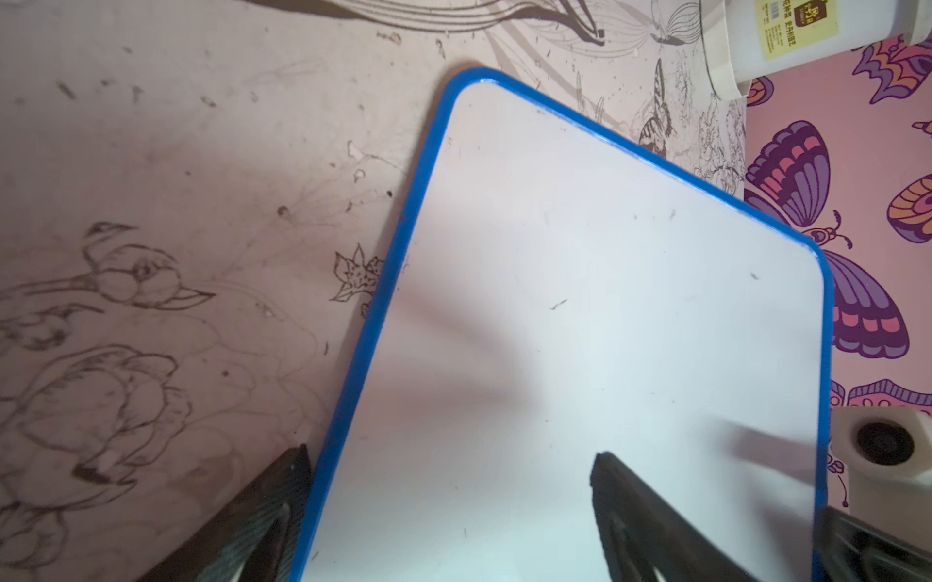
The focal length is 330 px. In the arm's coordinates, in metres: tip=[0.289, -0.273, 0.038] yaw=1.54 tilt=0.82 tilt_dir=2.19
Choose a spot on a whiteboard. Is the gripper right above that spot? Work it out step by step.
Whiteboard: at (597, 310)
Spot straight below the gripper: (411, 443)
Error right in the picture ≈ 0.072 m
Error up in the picture ≈ 0.040 m
Picture right, in the arm's axes = (cos(yaw), sin(yaw)) = (cos(1.54), sin(1.54)) = (0.031, 1.000)
Picture up, in the arm's axes = (-sin(yaw), cos(yaw)) = (-1.000, 0.031)
Move = error right × picture right + error up × picture up = 0.072 × (0.031, 1.000) + 0.040 × (-1.000, 0.031) = (-0.038, 0.073) m
Goal = tip + move = (0.289, -0.273) + (-0.038, 0.073) = (0.251, -0.200) m
Distance to move = √((-0.038)² + 0.073²) = 0.082 m
Lined up (within 0.02 m)? 0.082 ≥ 0.02, so no
